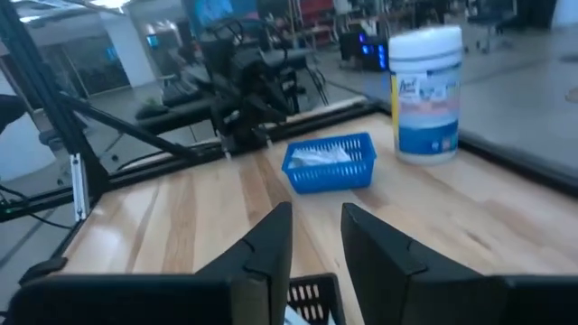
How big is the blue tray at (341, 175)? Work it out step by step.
Actual span ≈ 14.5 cm
Opposite edges: (283, 169), (375, 158)
Span in the image = √((375 − 283)² + (169 − 158)²) = 93 px
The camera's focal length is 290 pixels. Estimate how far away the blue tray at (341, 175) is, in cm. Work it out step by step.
Depth = focal length × actual span / span in the image = 290 × 14.5 / 93 = 45.2 cm
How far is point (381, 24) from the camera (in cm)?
321.1
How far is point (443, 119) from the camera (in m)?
0.456
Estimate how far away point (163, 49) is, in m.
3.462
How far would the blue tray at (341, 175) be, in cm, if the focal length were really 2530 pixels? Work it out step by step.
Depth = focal length × actual span / span in the image = 2530 × 14.5 / 93 = 394.5 cm
